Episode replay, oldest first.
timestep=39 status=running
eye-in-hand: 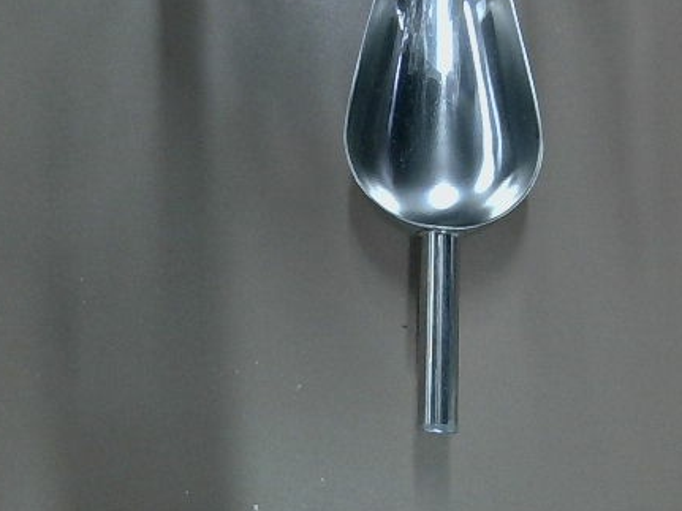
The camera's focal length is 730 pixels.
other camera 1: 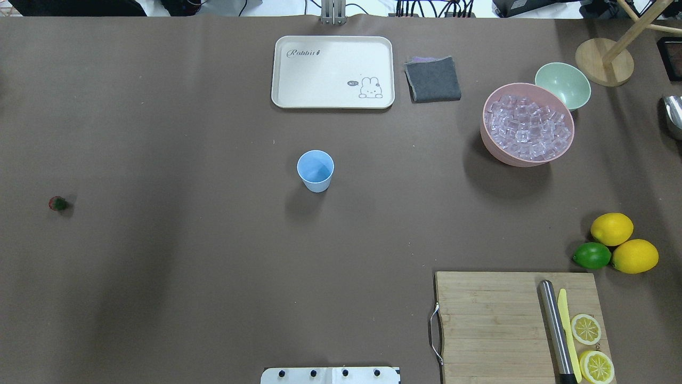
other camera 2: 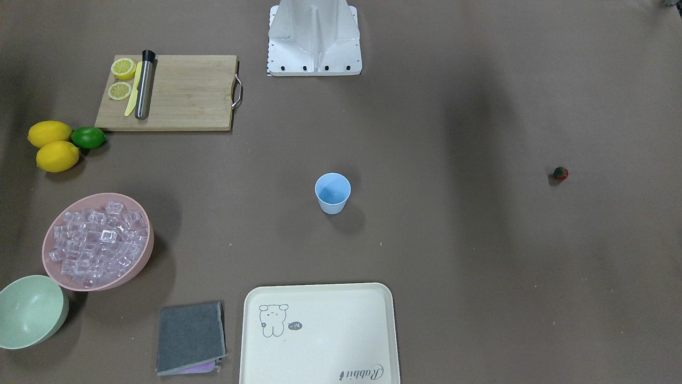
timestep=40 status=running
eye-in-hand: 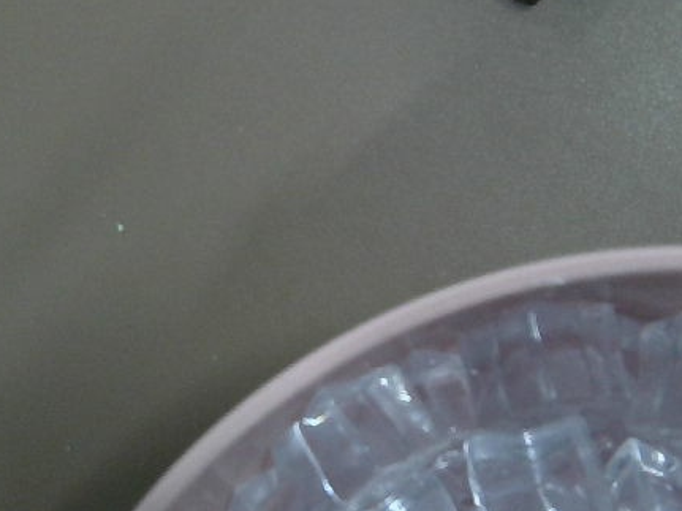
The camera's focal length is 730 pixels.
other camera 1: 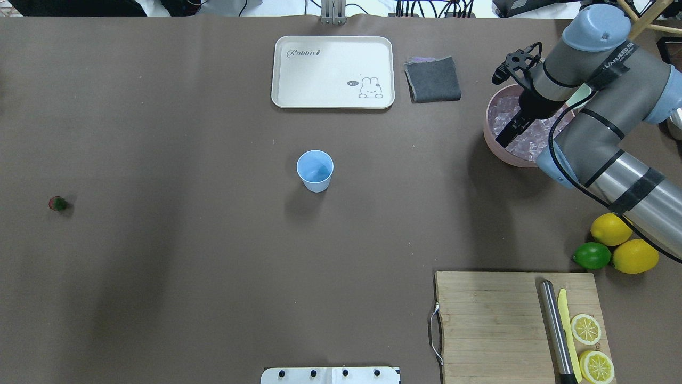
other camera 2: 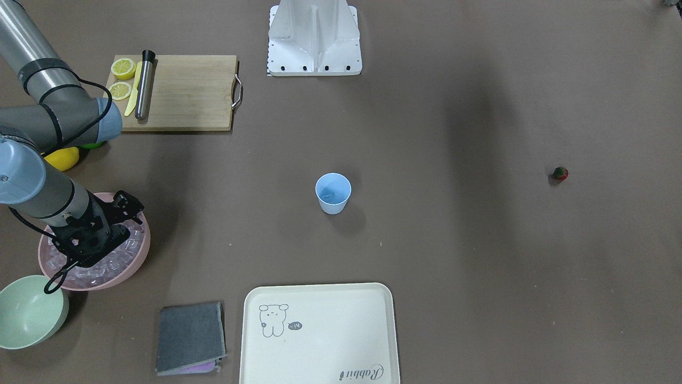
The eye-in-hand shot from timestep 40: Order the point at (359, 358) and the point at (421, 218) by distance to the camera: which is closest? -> The point at (359, 358).
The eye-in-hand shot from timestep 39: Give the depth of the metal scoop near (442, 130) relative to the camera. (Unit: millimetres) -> 367 millimetres.
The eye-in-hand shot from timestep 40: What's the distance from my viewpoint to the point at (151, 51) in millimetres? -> 206 millimetres.
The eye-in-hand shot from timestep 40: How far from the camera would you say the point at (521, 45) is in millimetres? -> 200 millimetres.
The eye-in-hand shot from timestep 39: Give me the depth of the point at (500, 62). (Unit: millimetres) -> 372 millimetres.
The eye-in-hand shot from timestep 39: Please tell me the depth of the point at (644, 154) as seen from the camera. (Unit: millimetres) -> 395 millimetres.
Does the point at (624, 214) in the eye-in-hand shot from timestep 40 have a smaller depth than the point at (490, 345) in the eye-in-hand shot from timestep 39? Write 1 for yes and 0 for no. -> 1
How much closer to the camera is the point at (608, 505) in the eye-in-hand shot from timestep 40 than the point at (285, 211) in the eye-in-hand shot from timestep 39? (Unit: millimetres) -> 236 millimetres.
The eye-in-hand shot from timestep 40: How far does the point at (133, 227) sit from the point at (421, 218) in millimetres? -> 80 millimetres.
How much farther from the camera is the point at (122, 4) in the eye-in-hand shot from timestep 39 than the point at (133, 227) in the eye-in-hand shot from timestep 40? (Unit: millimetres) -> 193 millimetres.
